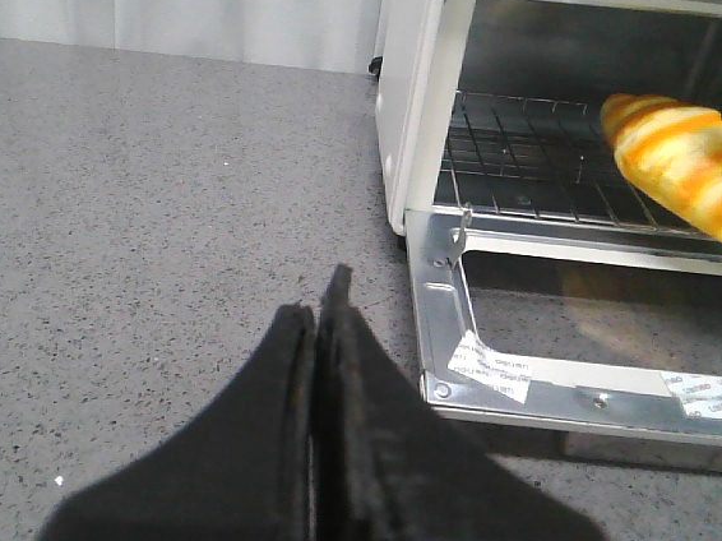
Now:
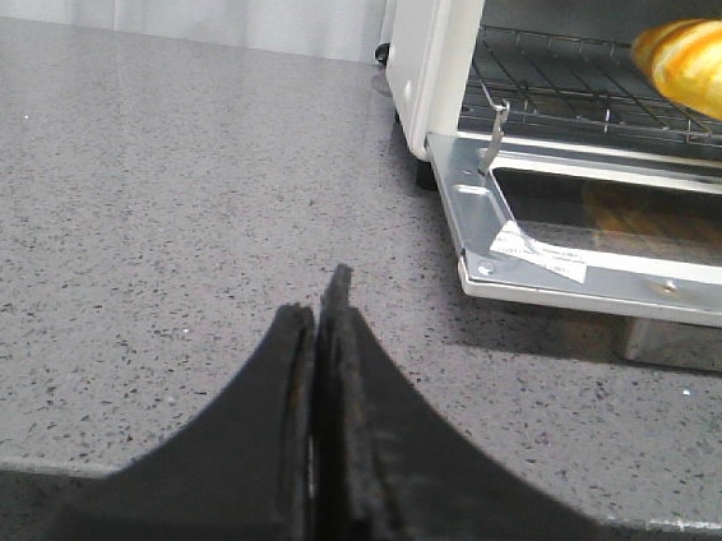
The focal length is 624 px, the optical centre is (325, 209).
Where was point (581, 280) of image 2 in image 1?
[523, 400]
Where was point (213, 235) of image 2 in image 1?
[212, 327]
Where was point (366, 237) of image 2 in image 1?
hidden
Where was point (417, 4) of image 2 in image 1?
[398, 76]
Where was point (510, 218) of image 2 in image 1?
[470, 324]
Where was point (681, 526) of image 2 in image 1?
out of view
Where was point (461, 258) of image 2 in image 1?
[421, 377]
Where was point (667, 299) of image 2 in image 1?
[597, 414]
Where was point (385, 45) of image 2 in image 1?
[379, 62]
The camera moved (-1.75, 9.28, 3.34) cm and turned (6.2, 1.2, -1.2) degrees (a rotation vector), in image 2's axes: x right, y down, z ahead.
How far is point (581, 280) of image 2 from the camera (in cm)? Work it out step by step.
Same point in image 1: (523, 400)
Lens distortion: small
Corrected for the turn = (523, 400) rotated by (-6.2, -1.2, 1.2) degrees = (512, 479)
Shift in y = 479 - 280 = 199 px
Pixels from centre = 479 - 209 = 270 px
Depth = (focal length * move down - pixels from centre * move ahead) / shift = (624 * 9.28 - 270 * 3.34) / 199 = (5790.72 - 901.8) / 199 = 4888.92 / 199 = 24.6 cm
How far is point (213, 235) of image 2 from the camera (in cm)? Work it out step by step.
Same point in image 1: (212, 327)
Lens distortion: small
Corrected for the turn = (212, 327) rotated by (-6.2, -1.2, 1.2) degrees = (192, 397)
Shift in y = 397 - 235 = 162 px
Pixels from centre = 397 - 209 = 188 px
Depth = (focal length * move down - pixels from centre * move ahead) / shift = (624 * 9.28 - 188 * 3.34) / 162 = (5790.72 - 627.92) / 162 = 5162.8 / 162 = 31.9 cm
